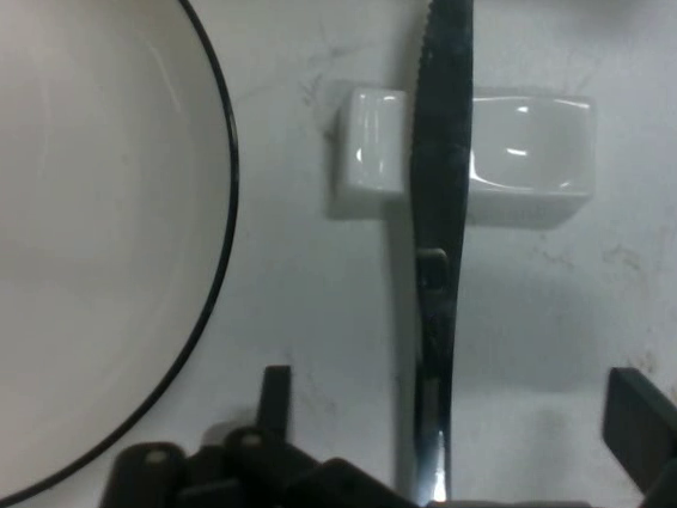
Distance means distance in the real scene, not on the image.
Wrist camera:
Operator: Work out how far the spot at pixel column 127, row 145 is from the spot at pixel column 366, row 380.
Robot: roughly 9.6 centimeters
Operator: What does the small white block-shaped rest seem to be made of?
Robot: Glazed white ceramic
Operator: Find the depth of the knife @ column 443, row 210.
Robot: roughly 20.0 centimeters
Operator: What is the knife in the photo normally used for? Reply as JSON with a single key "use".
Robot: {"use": "cutting food"}
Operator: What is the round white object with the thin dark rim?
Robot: It looks like a plate or a shallow dish.
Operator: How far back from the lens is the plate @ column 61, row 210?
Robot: roughly 20.6 centimeters
